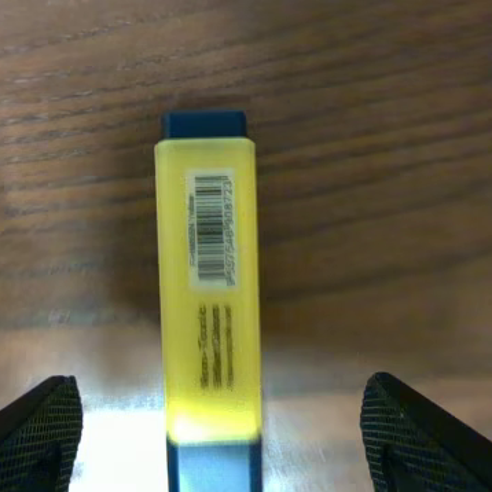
Current distance from fingertips to the yellow highlighter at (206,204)? -> 4.7cm
